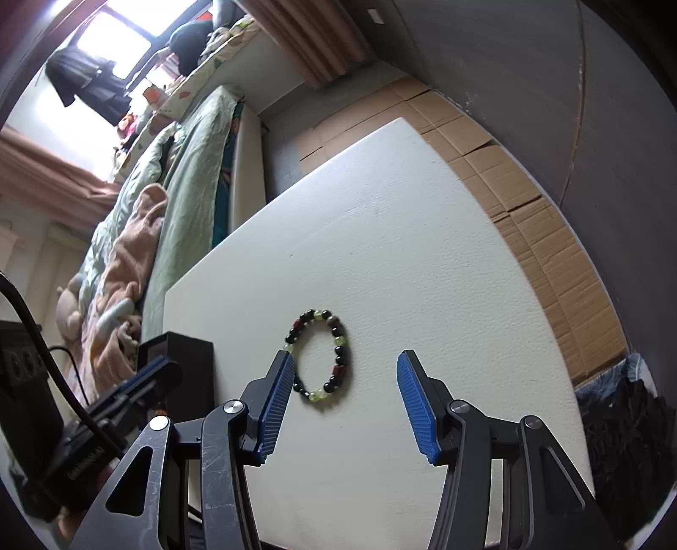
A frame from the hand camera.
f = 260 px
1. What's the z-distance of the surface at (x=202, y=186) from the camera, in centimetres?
58.9 cm, roughly.
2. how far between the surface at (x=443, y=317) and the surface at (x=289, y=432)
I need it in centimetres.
Around 14.5 cm.
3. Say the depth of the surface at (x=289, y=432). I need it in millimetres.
Depth: 184 mm.
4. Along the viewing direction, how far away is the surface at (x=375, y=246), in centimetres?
It's roughly 19.5 cm from the lens.
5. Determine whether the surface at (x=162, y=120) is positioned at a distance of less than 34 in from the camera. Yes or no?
No
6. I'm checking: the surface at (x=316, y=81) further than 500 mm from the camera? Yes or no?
Yes
